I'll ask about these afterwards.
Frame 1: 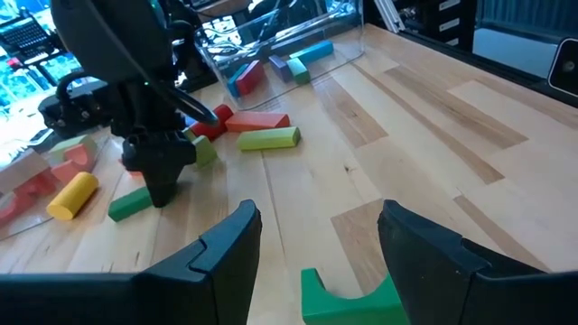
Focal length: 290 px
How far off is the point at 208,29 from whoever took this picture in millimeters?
559 mm.

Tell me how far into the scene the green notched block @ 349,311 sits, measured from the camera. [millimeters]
152 mm.

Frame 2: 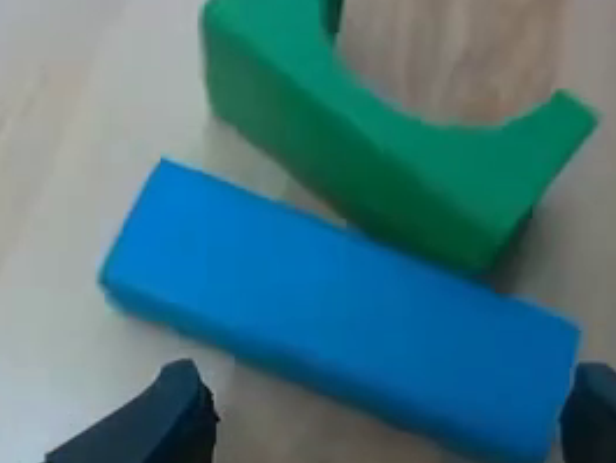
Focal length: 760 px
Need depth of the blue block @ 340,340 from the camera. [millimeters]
116 mm.

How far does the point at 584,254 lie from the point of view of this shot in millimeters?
144 mm.

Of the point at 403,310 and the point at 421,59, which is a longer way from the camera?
The point at 421,59.

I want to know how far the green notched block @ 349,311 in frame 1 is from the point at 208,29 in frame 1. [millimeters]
562 mm.

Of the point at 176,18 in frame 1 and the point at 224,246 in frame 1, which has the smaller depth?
The point at 224,246 in frame 1.

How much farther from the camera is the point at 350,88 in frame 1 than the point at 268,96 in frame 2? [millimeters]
270 mm.

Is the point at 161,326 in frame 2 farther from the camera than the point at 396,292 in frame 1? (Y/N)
N.

